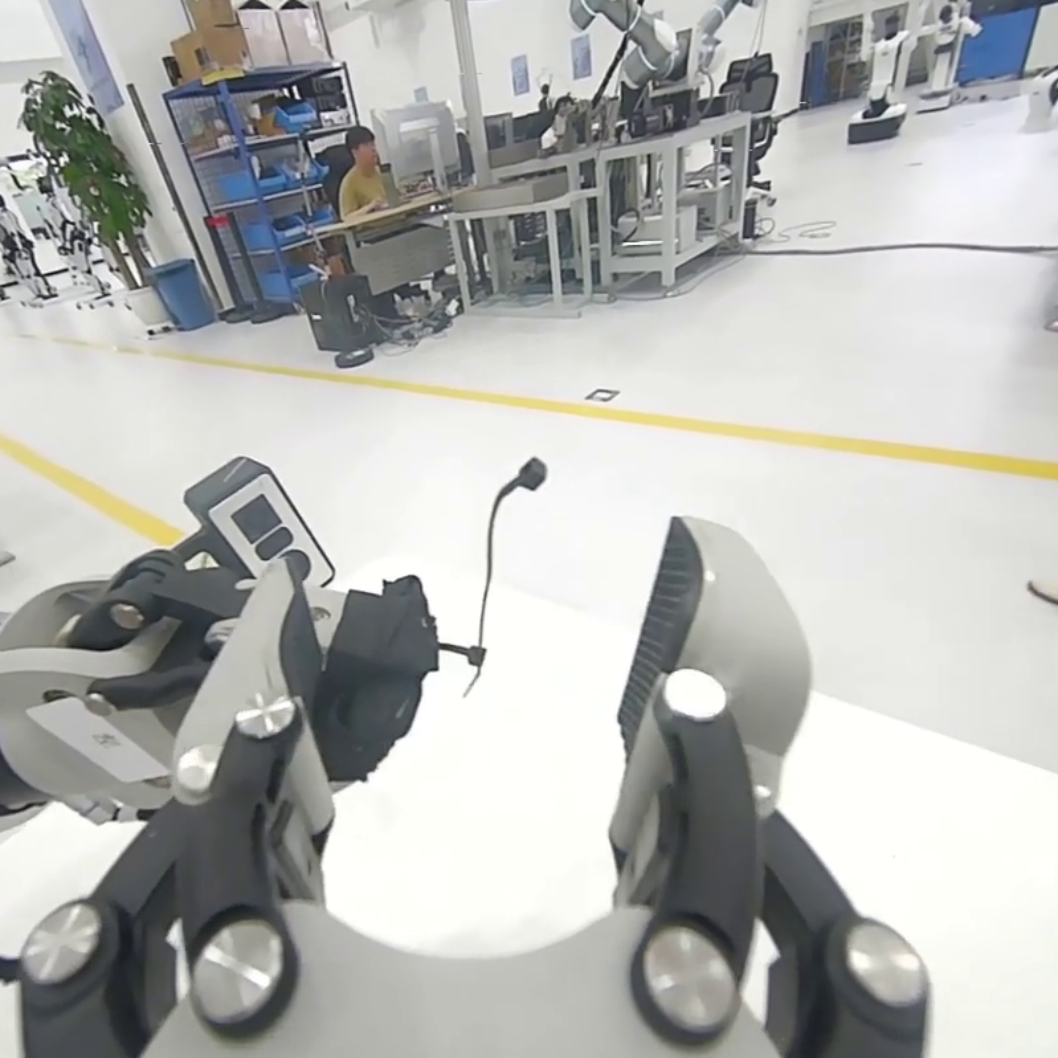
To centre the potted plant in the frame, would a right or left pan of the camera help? Left
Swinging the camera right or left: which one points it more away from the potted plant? Right
